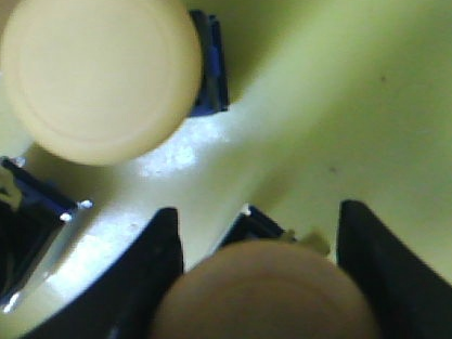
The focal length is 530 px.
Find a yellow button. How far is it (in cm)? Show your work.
Position in the image: (102, 60)
Opposite edges: (13, 106), (189, 18)
Size in pixels = sqrt((189 - 13)**2 + (106 - 18)**2) = 197 px
Physical size ~ 3.7 cm
Depth = focal length * physical size / size in pixels = 530 * 3.7 / 197 = 10.0 cm
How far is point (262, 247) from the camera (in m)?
0.091
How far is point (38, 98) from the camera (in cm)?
10.1
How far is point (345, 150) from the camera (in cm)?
17.7
